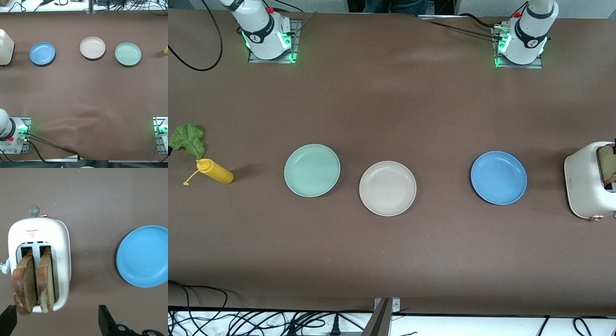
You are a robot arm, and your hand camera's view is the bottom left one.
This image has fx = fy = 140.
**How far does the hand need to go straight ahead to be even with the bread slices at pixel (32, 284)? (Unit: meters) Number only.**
0.135

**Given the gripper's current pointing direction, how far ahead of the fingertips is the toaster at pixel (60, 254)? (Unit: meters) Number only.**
0.145

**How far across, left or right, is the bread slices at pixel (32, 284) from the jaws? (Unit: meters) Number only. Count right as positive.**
-0.064

